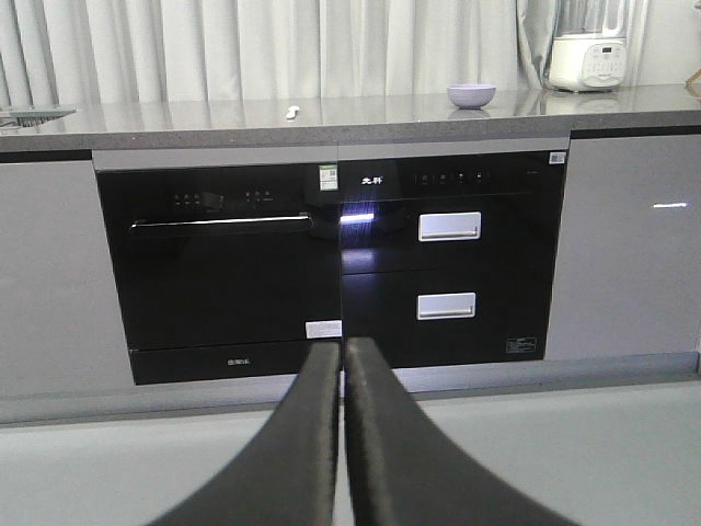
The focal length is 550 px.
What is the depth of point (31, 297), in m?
1.425
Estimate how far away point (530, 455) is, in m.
1.403
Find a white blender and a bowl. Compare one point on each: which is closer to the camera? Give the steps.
White blender: pixel (587, 54), depth ~ 171.1 cm
Bowl: pixel (466, 95), depth ~ 145.6 cm
Compare the depths: 145.6 < 171.1
Answer: bowl
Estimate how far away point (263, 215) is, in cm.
139.9
